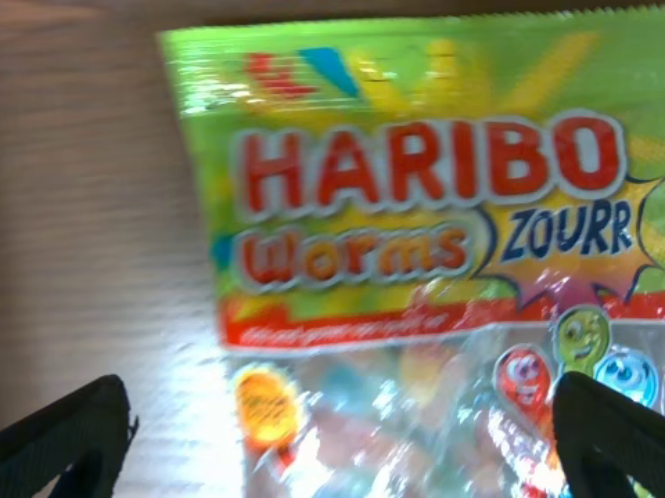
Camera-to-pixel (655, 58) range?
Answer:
12.7 cm or so.
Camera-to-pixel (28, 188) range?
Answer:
14.0 cm or so.
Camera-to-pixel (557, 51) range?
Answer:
12.6 cm or so.
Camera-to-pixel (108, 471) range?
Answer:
8.8 cm or so.
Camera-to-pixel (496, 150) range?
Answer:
12.6 cm or so.
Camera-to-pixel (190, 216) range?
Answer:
14.0 cm or so.
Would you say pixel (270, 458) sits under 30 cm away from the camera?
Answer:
yes
